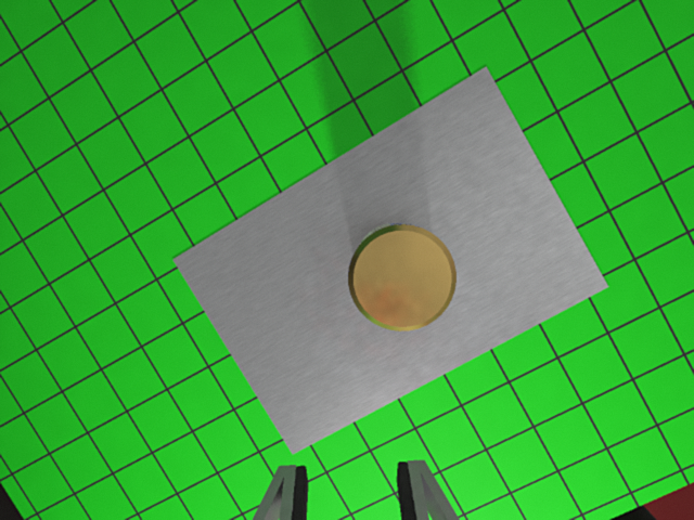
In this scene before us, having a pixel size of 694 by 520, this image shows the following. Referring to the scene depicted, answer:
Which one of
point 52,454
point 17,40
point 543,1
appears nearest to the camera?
point 543,1

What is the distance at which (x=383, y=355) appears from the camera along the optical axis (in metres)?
0.397

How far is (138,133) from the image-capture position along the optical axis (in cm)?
39.4

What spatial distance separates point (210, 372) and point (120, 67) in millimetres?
304

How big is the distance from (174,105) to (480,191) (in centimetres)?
29.7

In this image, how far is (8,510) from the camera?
18.13 inches

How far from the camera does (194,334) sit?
1.344 ft

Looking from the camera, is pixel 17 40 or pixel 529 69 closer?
pixel 529 69

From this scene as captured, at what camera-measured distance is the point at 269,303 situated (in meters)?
0.400

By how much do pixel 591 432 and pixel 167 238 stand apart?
44.7cm

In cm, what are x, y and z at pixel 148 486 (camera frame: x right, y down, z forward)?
(-20.7, 23.7, 43.0)

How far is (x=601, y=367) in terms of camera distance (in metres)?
0.385

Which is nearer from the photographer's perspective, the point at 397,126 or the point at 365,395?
the point at 397,126

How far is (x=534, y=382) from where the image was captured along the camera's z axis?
39.1cm

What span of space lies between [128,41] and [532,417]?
20.54 inches

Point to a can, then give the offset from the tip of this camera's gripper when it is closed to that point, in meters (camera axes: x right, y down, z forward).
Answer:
[401, 276], offset (0.036, -0.042, 0.175)

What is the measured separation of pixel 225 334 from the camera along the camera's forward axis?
15.99 inches

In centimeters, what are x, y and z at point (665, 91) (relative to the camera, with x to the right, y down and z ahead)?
(27.6, -14.6, 35.8)
